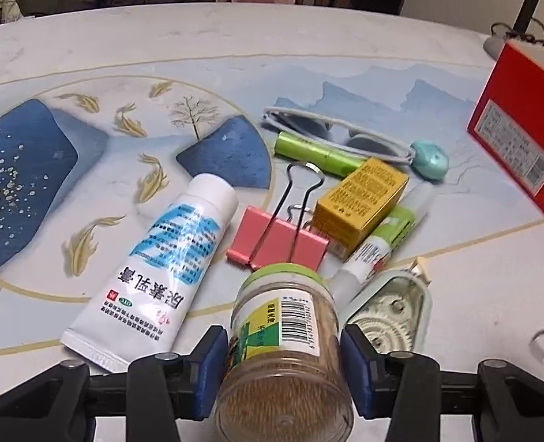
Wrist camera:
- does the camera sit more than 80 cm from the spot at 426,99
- No
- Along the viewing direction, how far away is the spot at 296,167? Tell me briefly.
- Roughly 32.3 cm from the viewpoint.
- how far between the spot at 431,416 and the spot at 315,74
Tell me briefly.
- Best guess: 41.5 cm.
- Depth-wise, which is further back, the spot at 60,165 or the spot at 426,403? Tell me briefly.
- Probably the spot at 60,165.
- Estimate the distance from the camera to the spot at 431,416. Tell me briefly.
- Maybe 7.2 cm.
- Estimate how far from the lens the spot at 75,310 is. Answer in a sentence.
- I'd estimate 21.1 cm.
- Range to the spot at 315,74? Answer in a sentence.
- It's about 43.9 cm away.
